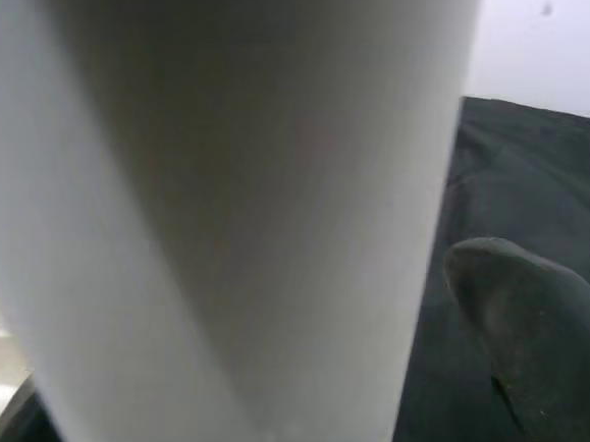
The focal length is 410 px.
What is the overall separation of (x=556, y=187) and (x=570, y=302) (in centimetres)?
27.5

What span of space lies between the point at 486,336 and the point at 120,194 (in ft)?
0.267

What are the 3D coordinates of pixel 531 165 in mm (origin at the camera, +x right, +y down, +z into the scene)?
(187, -44, 326)

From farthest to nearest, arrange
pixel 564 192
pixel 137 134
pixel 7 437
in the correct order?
pixel 564 192 → pixel 137 134 → pixel 7 437

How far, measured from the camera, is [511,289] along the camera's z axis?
79 millimetres

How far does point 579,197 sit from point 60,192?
1.056 ft

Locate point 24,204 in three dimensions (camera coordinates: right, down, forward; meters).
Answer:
(-0.062, -0.004, 0.094)

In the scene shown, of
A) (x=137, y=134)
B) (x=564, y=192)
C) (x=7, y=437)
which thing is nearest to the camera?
(x=7, y=437)

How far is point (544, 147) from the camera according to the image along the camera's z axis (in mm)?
357

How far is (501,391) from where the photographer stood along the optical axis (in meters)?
0.073

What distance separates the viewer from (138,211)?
0.092 metres

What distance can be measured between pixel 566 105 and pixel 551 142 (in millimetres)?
72

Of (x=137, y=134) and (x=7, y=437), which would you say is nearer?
(x=7, y=437)

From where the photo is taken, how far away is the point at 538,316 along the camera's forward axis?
72 mm

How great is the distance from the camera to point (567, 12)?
0.375 m

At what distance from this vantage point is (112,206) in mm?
90

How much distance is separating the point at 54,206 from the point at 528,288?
101 mm

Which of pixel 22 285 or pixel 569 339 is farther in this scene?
pixel 22 285

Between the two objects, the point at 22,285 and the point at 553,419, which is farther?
the point at 22,285

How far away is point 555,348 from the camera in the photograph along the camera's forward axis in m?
0.068

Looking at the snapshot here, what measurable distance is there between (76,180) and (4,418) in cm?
4.9

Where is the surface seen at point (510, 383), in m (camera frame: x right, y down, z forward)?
(0.037, 0.028, 0.071)

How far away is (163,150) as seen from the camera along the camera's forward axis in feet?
0.317
